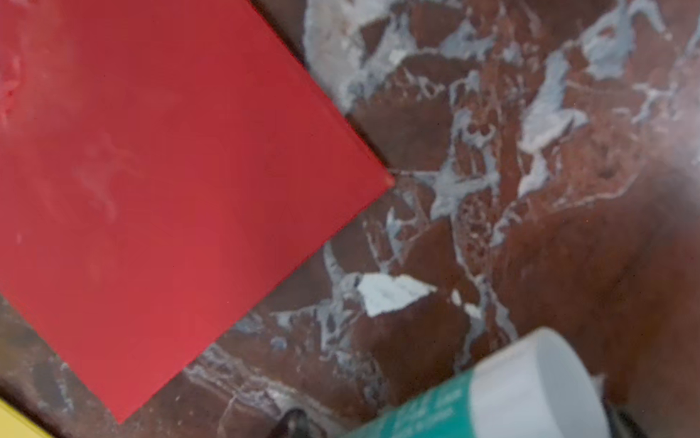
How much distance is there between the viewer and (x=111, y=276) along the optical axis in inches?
5.22

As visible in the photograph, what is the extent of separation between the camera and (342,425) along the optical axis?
0.408 ft

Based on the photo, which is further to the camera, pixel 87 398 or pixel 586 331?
pixel 87 398

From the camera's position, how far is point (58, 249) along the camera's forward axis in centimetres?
13.5

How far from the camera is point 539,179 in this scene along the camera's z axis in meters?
0.08

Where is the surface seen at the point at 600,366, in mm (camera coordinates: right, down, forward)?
(49, 27, 89)

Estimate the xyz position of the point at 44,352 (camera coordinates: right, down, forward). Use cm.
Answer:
(-8.2, 3.3, 16.2)

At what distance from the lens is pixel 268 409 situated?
0.435 feet

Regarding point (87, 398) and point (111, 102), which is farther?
point (87, 398)

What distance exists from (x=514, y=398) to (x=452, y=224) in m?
0.03

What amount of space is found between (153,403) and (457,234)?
10.1 centimetres

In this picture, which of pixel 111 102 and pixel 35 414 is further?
pixel 35 414

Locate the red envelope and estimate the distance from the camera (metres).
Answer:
(84, 94), 0.114 metres

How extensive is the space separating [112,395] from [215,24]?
0.338 ft

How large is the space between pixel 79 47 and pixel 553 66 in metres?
0.10

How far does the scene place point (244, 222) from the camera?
0.364ft

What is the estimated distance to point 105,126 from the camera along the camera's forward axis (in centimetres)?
11.5

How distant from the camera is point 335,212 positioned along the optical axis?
0.331 ft
